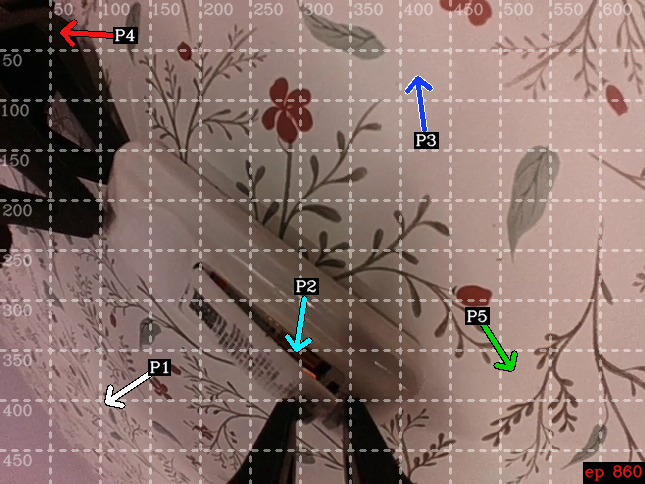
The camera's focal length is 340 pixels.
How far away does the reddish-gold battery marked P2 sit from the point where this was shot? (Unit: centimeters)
approximately 9.2 cm
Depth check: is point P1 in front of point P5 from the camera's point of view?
no
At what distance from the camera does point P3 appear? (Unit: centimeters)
approximately 8.2 cm
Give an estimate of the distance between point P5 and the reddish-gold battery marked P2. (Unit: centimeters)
approximately 7.0 cm
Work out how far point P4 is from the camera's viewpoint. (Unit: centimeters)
approximately 9.5 cm
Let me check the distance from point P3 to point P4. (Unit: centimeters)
approximately 13.7 cm
